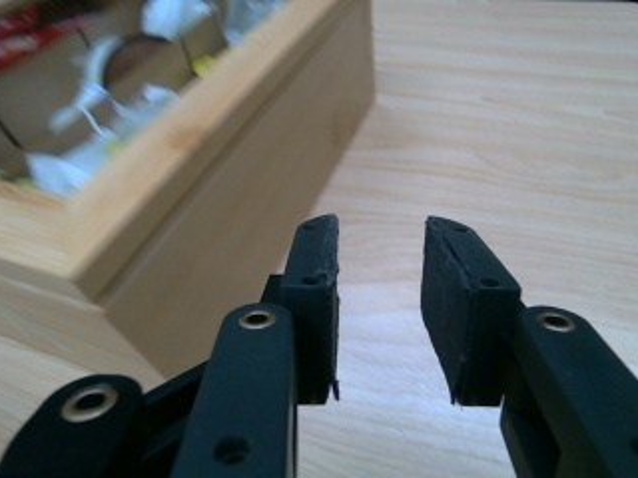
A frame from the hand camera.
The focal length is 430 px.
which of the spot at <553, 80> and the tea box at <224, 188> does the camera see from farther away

the spot at <553, 80>

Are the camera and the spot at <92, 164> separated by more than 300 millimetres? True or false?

false

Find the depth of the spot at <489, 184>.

about 231 millimetres

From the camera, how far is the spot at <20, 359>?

about 200 millimetres

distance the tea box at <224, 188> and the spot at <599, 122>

about 232 millimetres

